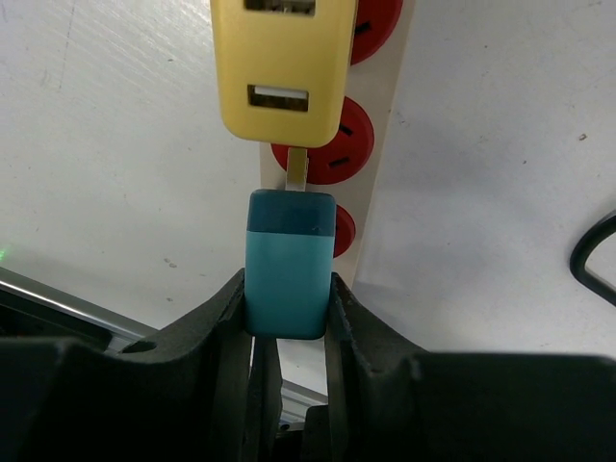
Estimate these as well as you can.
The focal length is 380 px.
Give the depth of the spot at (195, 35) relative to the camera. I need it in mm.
140 millimetres
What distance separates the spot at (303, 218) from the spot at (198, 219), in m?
0.110 metres
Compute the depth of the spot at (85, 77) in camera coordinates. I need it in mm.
155 millimetres
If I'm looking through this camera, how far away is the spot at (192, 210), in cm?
20.3 centimetres
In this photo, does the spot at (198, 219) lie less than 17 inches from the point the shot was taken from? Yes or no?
yes
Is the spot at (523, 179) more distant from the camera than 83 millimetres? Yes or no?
yes
